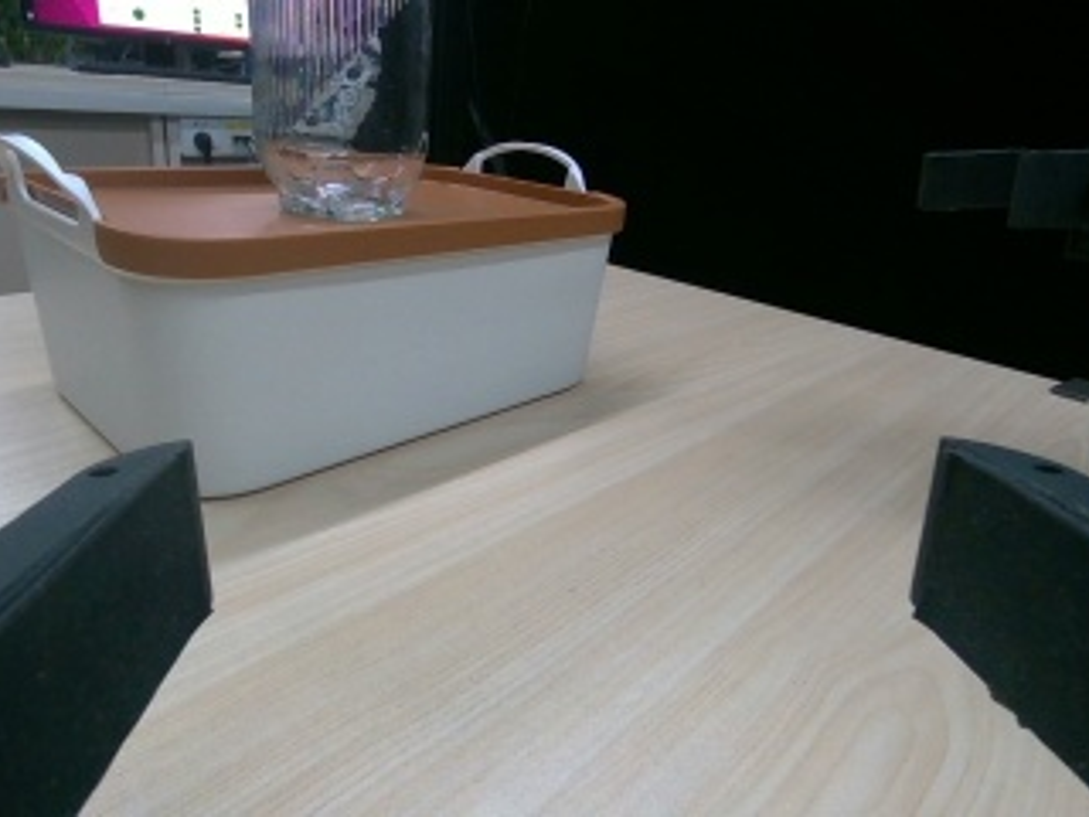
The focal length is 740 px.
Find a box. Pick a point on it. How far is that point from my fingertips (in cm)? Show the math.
Where the fingertips would meet: pixel (563, 457), depth ≈ 11.4 cm
Box: pixel (273, 335), depth ≈ 25.6 cm
Forward = object depth - fingertip depth = 25.6 - 11.4 = 14.2 cm
Right of the fingertips ≈ -8.8 cm
Down from the fingertips ≈ -3.3 cm
Straight-line distance = √(forward² + right² + down²) = √(14.2² + (-8.8)² + (-3.3)²) = 17.0 cm
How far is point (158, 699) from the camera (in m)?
0.186
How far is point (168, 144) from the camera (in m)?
1.540
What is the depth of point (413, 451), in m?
0.322
